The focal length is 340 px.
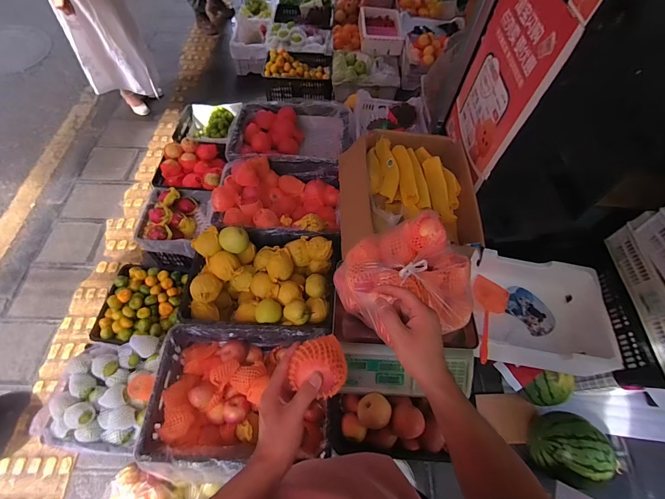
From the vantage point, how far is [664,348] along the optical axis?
111.7 centimetres

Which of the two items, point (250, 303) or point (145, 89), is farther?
point (145, 89)

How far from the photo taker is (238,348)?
1010 mm

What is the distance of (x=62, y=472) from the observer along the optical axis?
132.6 centimetres

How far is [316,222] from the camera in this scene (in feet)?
3.79

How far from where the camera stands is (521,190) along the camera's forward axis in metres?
1.53

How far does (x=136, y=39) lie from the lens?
6.941ft

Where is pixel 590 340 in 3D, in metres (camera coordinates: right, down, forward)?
(1.023, 0.361, 1.334)

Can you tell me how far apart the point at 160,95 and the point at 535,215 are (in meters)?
2.48

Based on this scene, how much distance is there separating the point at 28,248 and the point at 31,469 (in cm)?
118.8

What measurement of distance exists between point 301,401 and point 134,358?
108.9 cm

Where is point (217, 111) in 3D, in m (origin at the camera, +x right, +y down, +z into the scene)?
(-0.680, -0.815, 1.985)

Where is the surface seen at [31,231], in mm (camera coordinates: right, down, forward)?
(-1801, -106, 2006)

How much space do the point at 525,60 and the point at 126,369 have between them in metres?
1.64

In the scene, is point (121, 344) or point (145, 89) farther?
point (145, 89)

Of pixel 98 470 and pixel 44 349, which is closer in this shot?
pixel 98 470

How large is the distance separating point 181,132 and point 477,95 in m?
1.68

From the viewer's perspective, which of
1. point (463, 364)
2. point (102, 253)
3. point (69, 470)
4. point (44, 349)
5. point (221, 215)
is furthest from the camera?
point (102, 253)

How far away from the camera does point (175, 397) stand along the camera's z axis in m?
0.93

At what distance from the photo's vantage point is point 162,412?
0.90 m

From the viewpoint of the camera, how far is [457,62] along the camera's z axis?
49.64 inches

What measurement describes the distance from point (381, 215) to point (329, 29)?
85.95 inches

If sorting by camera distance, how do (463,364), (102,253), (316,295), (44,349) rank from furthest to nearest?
(102,253) > (44,349) > (316,295) > (463,364)
